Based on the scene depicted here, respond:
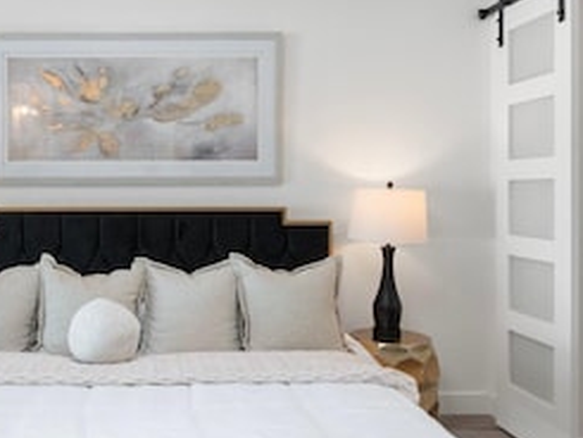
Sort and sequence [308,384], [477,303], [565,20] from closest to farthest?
1. [308,384]
2. [565,20]
3. [477,303]

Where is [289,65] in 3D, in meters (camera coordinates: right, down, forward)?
(-0.03, -0.84, 3.96)

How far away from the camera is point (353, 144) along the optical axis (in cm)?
404

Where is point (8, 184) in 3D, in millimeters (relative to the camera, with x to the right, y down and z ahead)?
(-1536, -186, 3677)

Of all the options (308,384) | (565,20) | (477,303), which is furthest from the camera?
(477,303)

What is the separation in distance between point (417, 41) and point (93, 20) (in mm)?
1775

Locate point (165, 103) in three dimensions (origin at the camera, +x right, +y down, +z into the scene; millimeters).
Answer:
(-694, -628, 3816)

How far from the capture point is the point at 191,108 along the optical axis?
3848mm

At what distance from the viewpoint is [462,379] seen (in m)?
4.23

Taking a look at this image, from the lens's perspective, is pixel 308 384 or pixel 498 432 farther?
pixel 498 432

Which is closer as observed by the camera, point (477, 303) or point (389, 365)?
point (389, 365)

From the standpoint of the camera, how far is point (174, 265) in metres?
3.72

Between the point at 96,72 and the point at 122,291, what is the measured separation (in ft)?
4.23

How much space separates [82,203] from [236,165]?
866mm

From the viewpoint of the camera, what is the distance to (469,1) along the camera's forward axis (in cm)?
416

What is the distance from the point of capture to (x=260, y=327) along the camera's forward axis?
3210 millimetres

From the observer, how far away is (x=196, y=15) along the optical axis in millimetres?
3858

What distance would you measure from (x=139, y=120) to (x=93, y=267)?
2.73 feet

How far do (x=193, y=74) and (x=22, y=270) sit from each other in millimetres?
1410

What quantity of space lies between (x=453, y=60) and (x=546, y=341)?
154 cm

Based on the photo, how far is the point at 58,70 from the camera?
145 inches

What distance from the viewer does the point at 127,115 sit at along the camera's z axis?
377 centimetres

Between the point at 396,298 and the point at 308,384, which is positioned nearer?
the point at 308,384
